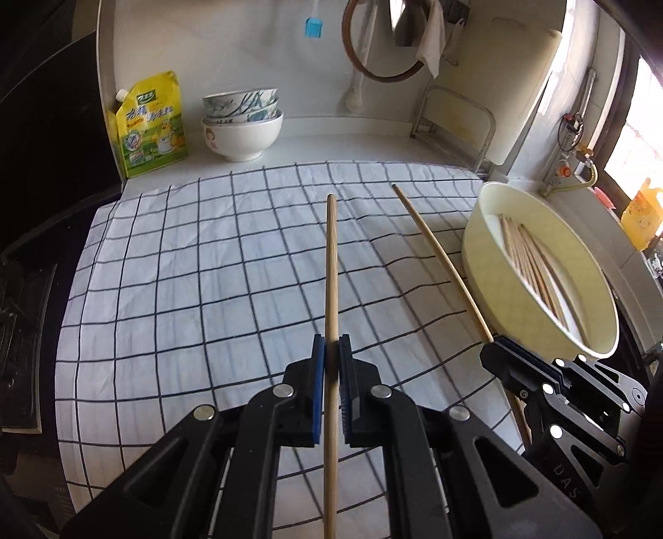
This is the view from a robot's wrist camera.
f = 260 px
Question: What's the camera's distance to the yellow refill pouch located at (147,129)?
Answer: Maybe 0.30 m.

Question: Is the checked cloth located at (207,270) less than 0.1 m out from the lens? (Y/N)
Answer: N.

Question: Find the depth of the metal rack located at (491,130).
Answer: The depth is 0.37 m.

Question: For this photo, is the back stand stacked bowls located at (243,125) or point (376,472) closer to the camera?
Answer: It looks like point (376,472) is nearer.

Question: Quick one: depth of point (328,319)?
Answer: Estimated at 0.13 m.

Question: Give an estimate of the distance between the checked cloth located at (207,270) and the wooden chopstick located at (332,265).
Answer: About 0.15 m.

Question: Please estimate how far point (328,319) lies from the metal rack located at (491,130).
Answer: I get 0.52 m.

